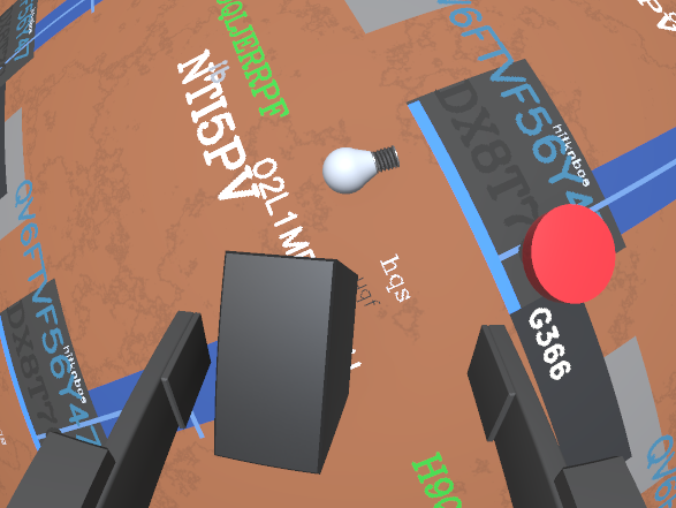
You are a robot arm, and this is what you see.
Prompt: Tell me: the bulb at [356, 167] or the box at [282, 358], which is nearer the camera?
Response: The box

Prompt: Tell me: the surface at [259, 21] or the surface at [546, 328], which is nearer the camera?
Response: The surface at [546, 328]

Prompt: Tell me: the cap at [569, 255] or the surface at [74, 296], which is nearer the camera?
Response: The cap at [569, 255]

